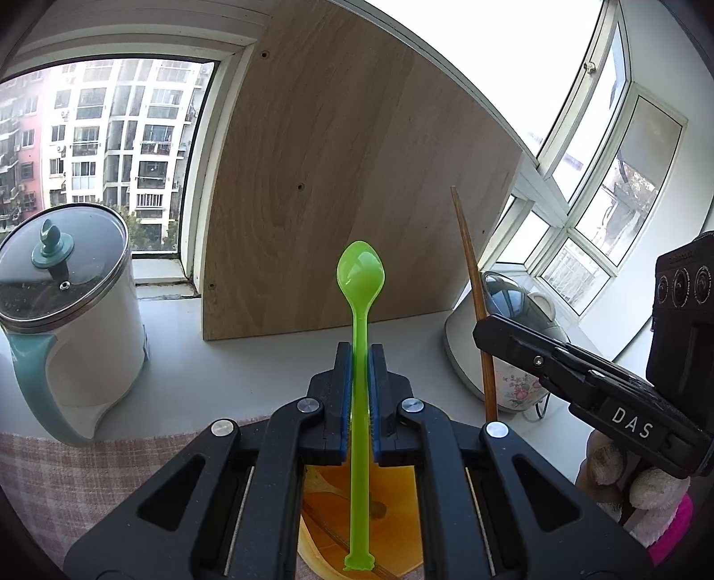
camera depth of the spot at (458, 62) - 0.365 m
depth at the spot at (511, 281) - 0.495 m
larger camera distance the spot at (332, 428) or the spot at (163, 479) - the spot at (332, 428)
